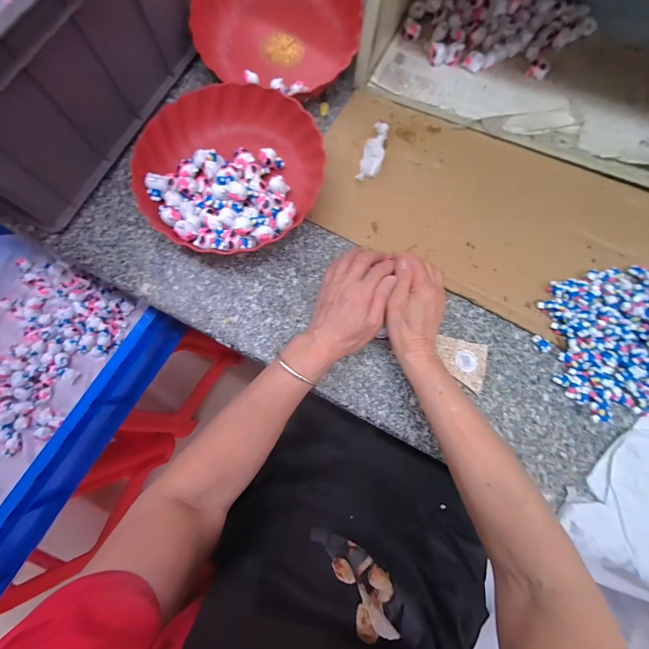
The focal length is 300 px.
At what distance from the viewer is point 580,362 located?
37.5 centimetres

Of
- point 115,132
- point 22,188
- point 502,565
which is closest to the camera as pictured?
point 502,565

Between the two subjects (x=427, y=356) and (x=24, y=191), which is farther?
(x=24, y=191)

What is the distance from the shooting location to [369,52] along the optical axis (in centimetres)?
42.3

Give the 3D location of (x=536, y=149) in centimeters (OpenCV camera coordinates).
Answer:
(30.8, -25.4, 44.2)

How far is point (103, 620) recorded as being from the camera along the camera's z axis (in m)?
0.17

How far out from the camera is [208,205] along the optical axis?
1.288 ft

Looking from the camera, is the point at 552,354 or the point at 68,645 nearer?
the point at 68,645

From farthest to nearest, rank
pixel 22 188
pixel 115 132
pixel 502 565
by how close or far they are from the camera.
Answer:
pixel 115 132 > pixel 22 188 > pixel 502 565

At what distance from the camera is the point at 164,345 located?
0.58 m

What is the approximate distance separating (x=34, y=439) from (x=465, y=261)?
78.4cm

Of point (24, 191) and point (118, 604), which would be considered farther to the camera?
point (24, 191)

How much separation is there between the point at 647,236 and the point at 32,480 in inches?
37.56

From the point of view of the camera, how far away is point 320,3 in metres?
0.48

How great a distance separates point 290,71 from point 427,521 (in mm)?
690

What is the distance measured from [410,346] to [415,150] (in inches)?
12.29

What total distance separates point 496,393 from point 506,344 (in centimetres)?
6.5

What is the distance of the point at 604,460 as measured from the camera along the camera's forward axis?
358 millimetres

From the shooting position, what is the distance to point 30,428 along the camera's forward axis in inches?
21.79

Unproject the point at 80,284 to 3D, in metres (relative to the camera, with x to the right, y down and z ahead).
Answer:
(-0.475, -0.079, 0.592)

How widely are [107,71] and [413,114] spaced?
41.9 centimetres

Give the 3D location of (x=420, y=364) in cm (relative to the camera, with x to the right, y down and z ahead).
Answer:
(10.1, 4.2, 32.0)

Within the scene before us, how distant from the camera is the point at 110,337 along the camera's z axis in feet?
1.88
